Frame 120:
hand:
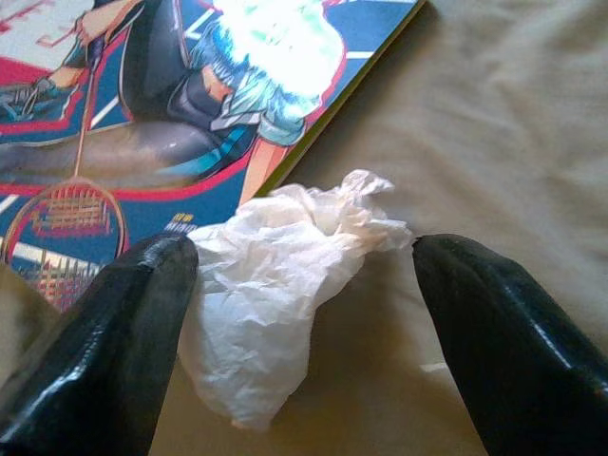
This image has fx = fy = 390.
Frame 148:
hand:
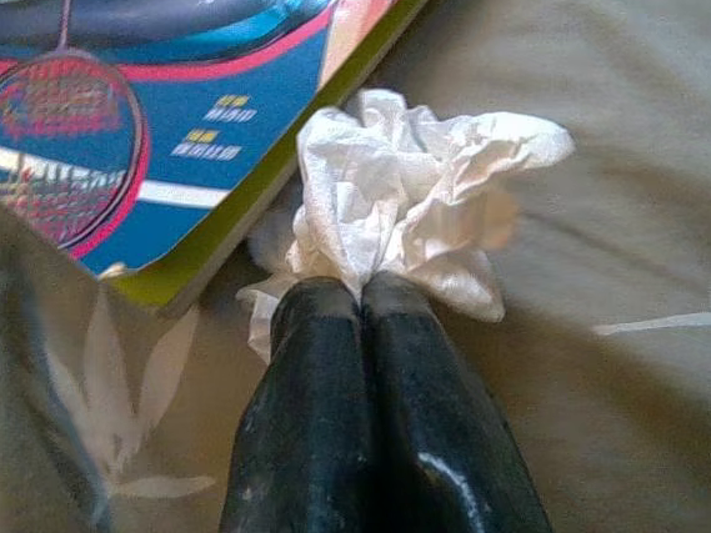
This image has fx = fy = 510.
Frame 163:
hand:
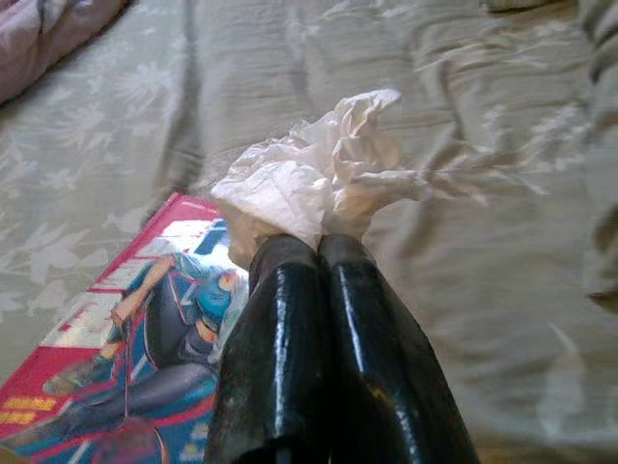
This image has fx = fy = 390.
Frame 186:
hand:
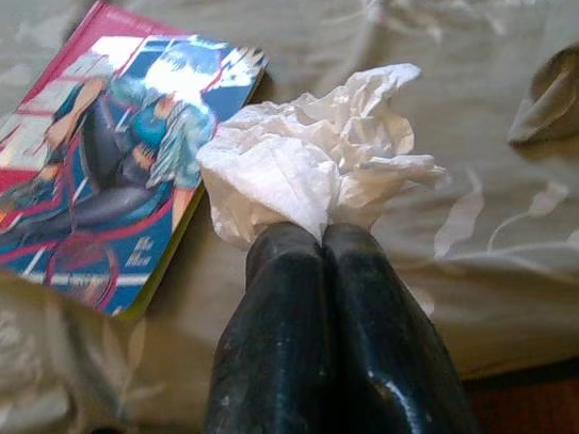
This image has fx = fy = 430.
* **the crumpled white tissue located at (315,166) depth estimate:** 11.4 cm
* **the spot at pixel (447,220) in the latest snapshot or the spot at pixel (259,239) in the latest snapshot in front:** the spot at pixel (259,239) in the latest snapshot
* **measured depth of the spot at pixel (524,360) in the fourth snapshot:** 27.1 cm
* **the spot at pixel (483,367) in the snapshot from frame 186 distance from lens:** 26.9 cm
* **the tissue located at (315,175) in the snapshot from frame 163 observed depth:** 11.1 cm
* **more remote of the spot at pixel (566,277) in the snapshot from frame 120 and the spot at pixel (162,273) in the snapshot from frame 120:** the spot at pixel (566,277) in the snapshot from frame 120
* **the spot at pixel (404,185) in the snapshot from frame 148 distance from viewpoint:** 10.6 cm
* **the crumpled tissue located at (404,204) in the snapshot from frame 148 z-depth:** 10.7 cm
